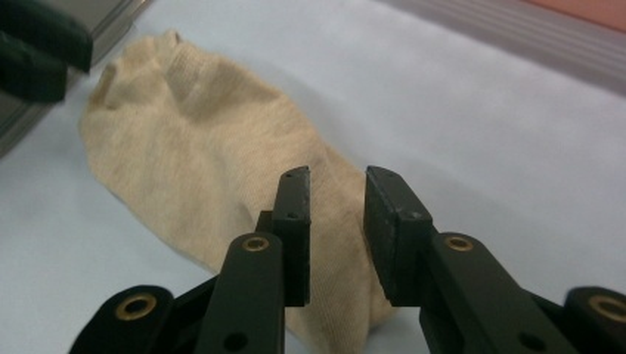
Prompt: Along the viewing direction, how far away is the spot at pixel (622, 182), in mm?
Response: The range from the camera to the spot at pixel (622, 182) is 120 mm.

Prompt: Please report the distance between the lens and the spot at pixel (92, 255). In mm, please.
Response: The z-distance from the camera to the spot at pixel (92, 255) is 154 mm.

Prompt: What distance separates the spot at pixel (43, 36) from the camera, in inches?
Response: The spot at pixel (43, 36) appears at a camera distance of 5.5 in.

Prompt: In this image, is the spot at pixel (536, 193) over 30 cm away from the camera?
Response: No.

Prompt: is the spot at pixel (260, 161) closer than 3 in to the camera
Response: No.

